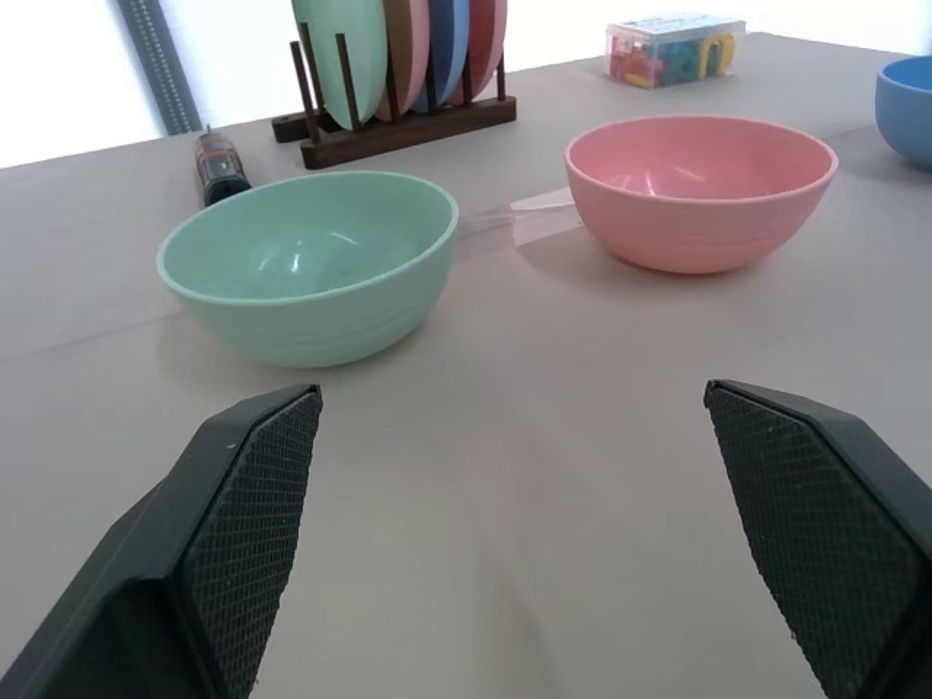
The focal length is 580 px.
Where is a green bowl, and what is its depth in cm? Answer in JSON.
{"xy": [309, 262], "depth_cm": 33.5}
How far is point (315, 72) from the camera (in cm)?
53.6
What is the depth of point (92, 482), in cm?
22.4
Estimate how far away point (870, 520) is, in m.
0.06
